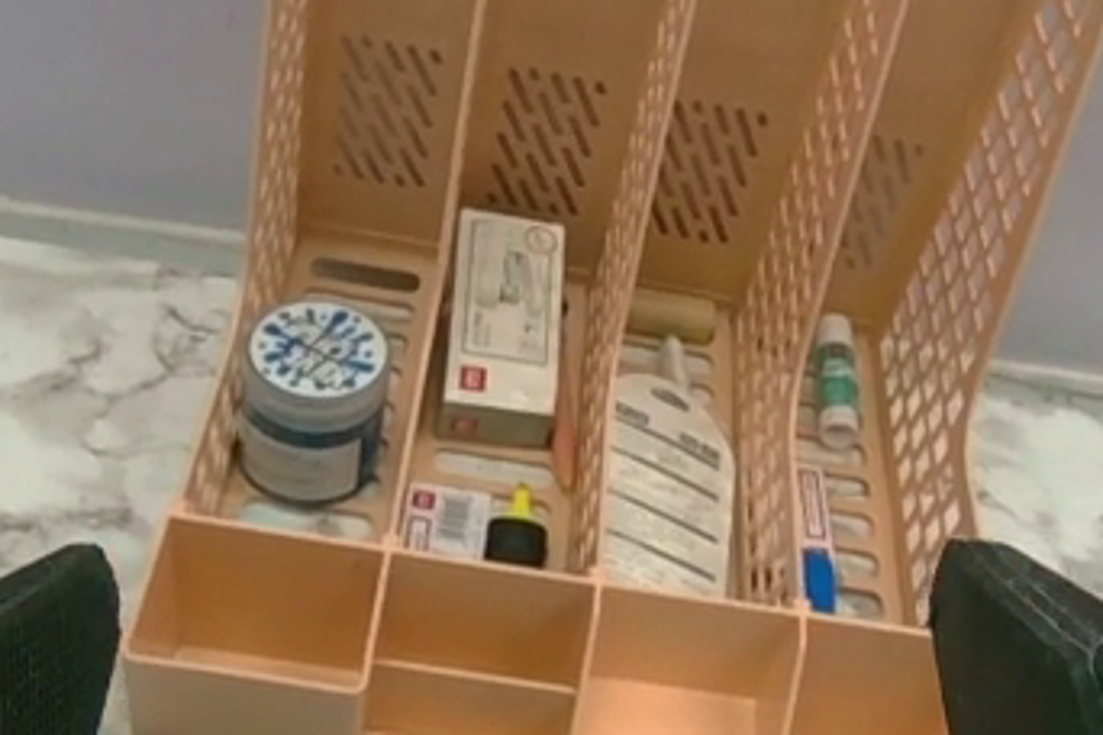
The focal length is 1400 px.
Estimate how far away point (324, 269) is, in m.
0.737
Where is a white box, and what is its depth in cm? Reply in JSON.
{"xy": [498, 394], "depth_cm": 65.6}
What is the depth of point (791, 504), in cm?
58.9
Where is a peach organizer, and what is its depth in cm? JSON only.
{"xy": [669, 27], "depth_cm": 57.7}
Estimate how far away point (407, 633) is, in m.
0.539
